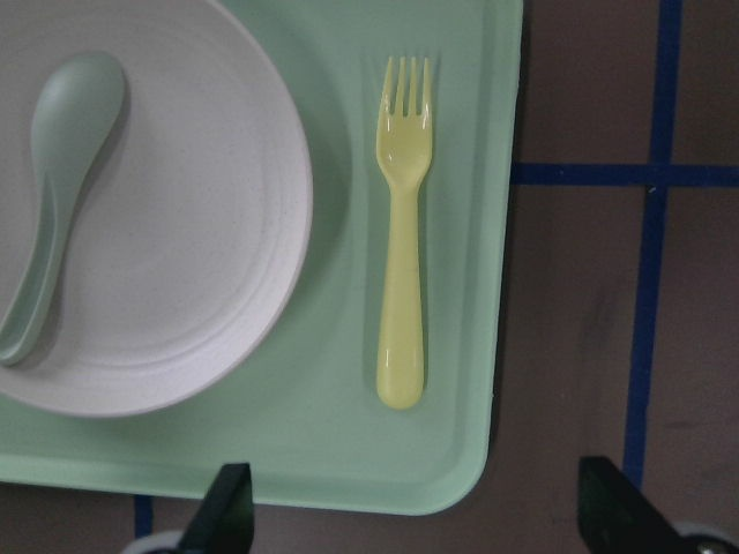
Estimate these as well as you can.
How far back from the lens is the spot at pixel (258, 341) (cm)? 22.7cm
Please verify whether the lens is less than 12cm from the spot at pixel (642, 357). no
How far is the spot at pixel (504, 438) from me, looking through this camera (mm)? 253mm
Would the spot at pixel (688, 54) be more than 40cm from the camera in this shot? no
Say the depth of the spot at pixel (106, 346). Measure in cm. 25.6cm
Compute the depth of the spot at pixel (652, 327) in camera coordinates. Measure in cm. 24.5cm
